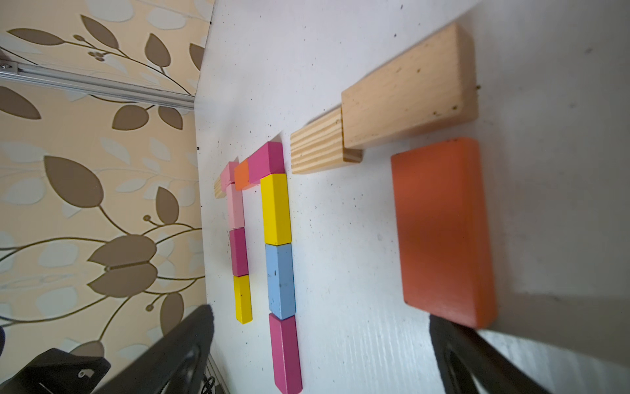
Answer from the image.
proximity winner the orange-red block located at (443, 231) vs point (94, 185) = orange-red block located at (443, 231)
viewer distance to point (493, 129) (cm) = 8.1
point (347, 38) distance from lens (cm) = 13.8
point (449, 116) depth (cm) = 7.9
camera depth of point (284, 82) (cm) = 20.3
